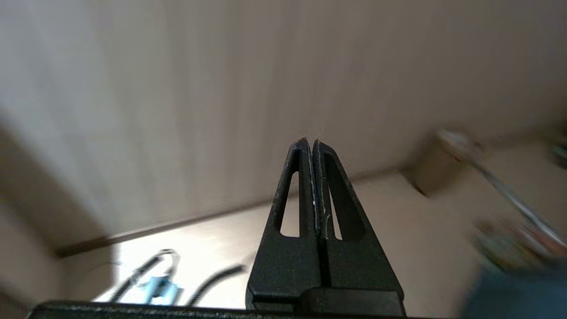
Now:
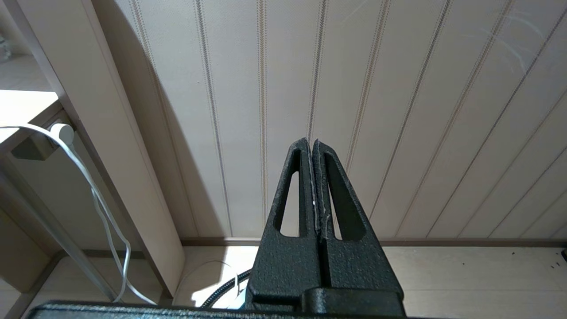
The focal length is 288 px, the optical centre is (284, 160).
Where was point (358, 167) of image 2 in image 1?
[244, 142]
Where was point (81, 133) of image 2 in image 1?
out of view
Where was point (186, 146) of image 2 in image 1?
[35, 144]
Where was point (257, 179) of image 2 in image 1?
[138, 168]
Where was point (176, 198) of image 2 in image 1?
[35, 206]
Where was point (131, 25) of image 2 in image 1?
out of view
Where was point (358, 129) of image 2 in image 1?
[238, 105]
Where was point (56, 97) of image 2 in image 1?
out of view
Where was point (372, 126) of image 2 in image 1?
[252, 101]
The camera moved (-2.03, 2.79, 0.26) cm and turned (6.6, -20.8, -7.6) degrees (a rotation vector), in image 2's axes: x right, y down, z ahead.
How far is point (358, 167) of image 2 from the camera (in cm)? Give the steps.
Same point in image 1: (244, 142)
Lens distortion: small
With the camera's turn undone = (244, 142) rotated by (-6.6, 20.8, 7.6) degrees = (350, 177)
Disparity in y = 177 - 167 = 10 px
Pixels from centre = 177 - 160 = 17 px
Depth = (focal length * move down - pixels from centre * move ahead) / disparity = (288 * 2.79 - 17 * 0.26) / 10 = (803.52 - 4.42) / 10 = 799.1 / 10 = 79.9 cm
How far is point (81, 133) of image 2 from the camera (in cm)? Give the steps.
Same point in image 1: out of view, so can't triangulate
Depth by eye ~ 48.8 cm
